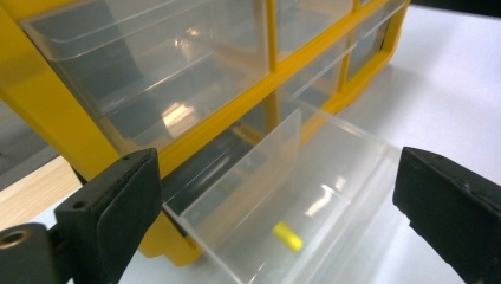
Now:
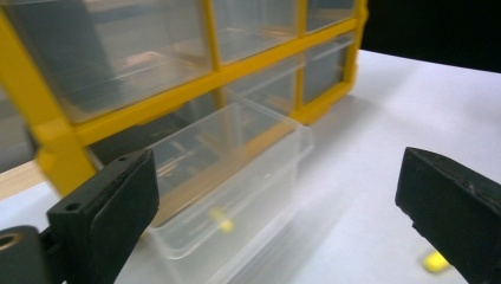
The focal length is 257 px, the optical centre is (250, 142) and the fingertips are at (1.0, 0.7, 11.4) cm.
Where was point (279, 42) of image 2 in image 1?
[334, 20]
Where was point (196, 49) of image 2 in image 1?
[248, 43]
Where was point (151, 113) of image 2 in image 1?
[212, 134]
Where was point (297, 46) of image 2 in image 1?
[351, 23]
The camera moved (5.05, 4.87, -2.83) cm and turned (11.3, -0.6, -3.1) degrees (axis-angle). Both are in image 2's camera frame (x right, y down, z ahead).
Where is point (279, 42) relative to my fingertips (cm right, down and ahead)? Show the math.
In image 1: (334, 20)
Lens distortion: small
Corrected for the turn = (334, 20) rotated by (-11.3, 0.6, 3.1) degrees = (336, 82)
Shift in x = 336 - 279 = 57 px
Pixels from centre = 336 - 250 = 86 px
Depth = (focal length * move right - pixels from centre * move ahead) / shift = (257 * 5.05 - 86 * (-2.83)) / 57 = (1297.85 - (-243.38)) / 57 = 1541.23 / 57 = 27.0 cm
Right of the camera = (x - centre x) * depth / focal length = (279 - 250) * 27.0 / 257 = 3.0 cm
Down from the camera = (y - centre y) * depth / focal length = (42 - 142) * 27.0 / 257 = -10.5 cm
Offset = (right, down, depth) - fingertips = (3.0, -10.5, 27.0) - (1.0, 0.7, 11.4) = (2.0, -11.2, 15.6) cm
Between the fingers? no
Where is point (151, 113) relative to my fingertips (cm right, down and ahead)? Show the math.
In image 1: (212, 134)
Lens distortion: small
Corrected for the turn = (212, 134) rotated by (-11.3, 0.6, 3.1) degrees = (213, 183)
Shift in y = 183 - 113 = 70 px
Pixels from centre = 183 - 142 = 41 px
Depth = (focal length * move down - pixels from centre * move ahead) / shift = (257 * 4.87 - 41 * (-2.83)) / 70 = (1251.59 - (-116.03)) / 70 = 1367.62 / 70 = 19.5 cm
Right of the camera = (x - centre x) * depth / focal length = (151 - 250) * 19.5 / 257 = -7.5 cm
Down from the camera = (y - centre y) * depth / focal length = (113 - 142) * 19.5 / 257 = -2.2 cm
Offset = (right, down, depth) - fingertips = (-7.5, -2.2, 19.5) - (1.0, 0.7, 11.4) = (-8.5, -2.9, 8.1) cm
Between the fingers? no
